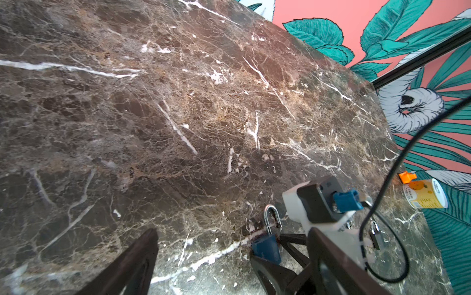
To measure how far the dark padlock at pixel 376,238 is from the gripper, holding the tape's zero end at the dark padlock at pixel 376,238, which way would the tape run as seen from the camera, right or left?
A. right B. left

B

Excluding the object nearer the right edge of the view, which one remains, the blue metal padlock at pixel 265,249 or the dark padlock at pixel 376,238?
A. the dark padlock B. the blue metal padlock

B

